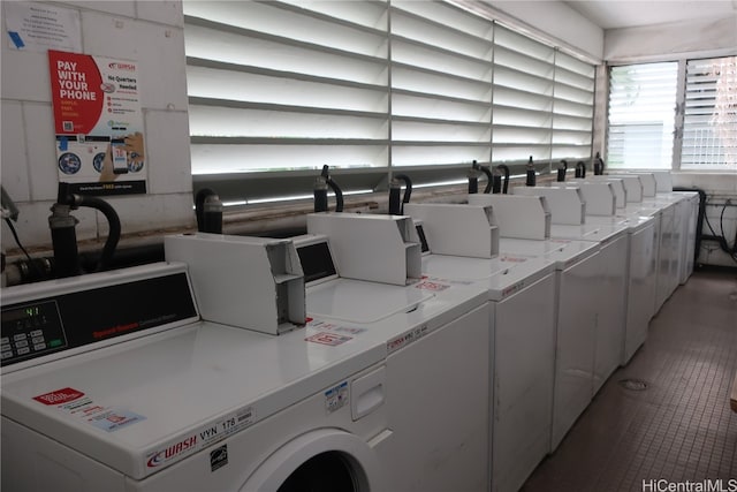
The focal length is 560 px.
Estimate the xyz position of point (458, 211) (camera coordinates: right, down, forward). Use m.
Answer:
(0.43, -0.16, 2.68)

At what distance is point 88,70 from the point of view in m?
1.74

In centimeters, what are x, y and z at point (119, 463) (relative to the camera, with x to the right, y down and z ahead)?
(-42, 37, 95)

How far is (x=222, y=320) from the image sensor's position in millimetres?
1649

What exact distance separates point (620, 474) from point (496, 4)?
314 centimetres

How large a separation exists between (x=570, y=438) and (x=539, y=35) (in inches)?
137

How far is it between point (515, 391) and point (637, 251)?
6.74ft

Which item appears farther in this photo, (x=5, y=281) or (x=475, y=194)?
(x=475, y=194)

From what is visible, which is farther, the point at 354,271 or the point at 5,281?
the point at 354,271

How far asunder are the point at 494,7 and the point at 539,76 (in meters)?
1.23

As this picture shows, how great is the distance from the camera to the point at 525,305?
222cm

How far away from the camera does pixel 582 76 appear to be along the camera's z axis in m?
6.31

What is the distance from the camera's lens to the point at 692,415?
302 centimetres

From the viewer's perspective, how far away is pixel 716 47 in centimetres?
614

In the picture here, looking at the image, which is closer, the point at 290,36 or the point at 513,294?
the point at 513,294

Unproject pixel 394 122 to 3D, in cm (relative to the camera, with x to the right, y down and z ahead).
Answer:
(15, -71, 326)

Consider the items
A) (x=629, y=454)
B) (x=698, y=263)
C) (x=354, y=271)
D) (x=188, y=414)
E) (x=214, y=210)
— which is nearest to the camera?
(x=188, y=414)

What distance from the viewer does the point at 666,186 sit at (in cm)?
625

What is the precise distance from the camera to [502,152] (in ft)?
15.1

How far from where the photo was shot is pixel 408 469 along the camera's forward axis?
1.61 meters

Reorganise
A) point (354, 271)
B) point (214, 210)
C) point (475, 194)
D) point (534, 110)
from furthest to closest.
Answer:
point (534, 110) → point (475, 194) → point (354, 271) → point (214, 210)

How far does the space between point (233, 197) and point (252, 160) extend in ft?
0.69

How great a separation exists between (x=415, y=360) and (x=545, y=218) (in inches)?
70.0
